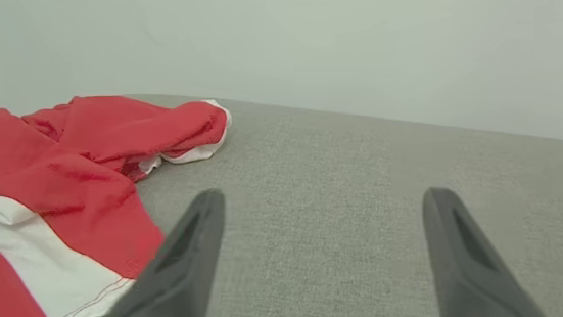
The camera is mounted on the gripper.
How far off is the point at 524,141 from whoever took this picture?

around 44.9cm

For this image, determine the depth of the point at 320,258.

around 28.2cm

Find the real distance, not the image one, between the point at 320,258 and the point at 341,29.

around 42.4cm

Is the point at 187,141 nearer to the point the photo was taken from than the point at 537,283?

nope

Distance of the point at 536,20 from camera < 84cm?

yep

